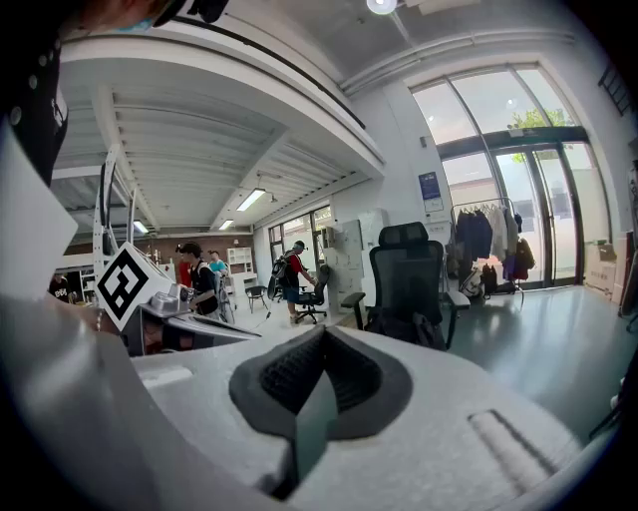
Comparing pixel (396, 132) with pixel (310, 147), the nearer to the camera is pixel (310, 147).
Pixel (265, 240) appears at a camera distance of 5.23 m.
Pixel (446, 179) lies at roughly 1.90 m from the camera.
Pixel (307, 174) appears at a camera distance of 2.79 m.
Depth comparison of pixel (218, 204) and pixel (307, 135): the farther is pixel (218, 204).
